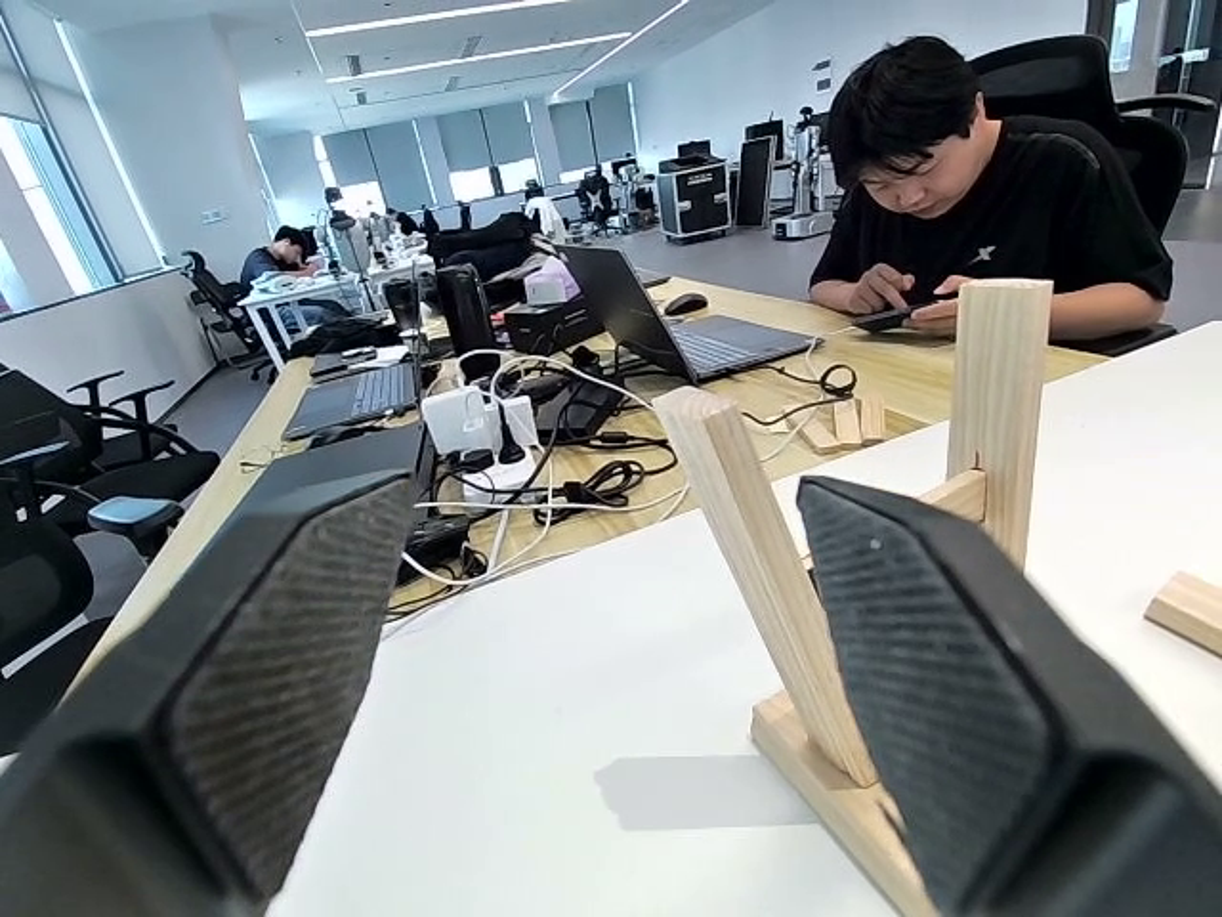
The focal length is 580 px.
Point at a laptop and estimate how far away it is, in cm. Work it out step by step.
Pixel: (367, 396)
Edges: (295, 415), (415, 384)
Apparent size = sqrt((415 - 295)**2 + (415 - 384)**2) = 124 px
Real size ~ 23.0 cm
Depth = focal length * real size / apparent size = 580 * 23.0 / 124 = 107.6 cm
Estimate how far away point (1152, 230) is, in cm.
79.0
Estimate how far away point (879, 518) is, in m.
0.073
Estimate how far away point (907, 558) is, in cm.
6.8
